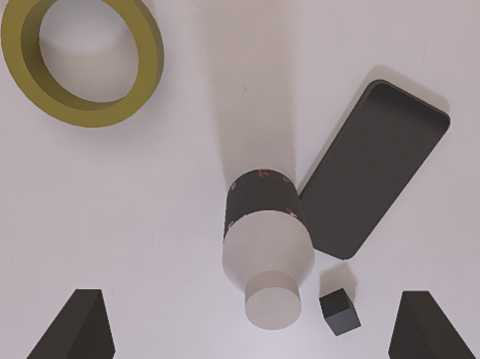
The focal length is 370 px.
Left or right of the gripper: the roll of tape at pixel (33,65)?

Left.

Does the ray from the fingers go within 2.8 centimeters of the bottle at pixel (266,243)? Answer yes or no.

No.

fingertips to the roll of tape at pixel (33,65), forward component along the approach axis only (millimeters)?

188 millimeters.

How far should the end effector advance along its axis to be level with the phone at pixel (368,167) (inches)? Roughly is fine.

8 inches.

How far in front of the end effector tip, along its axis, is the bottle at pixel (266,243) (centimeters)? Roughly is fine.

10 centimeters.

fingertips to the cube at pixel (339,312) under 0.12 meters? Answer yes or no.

No.

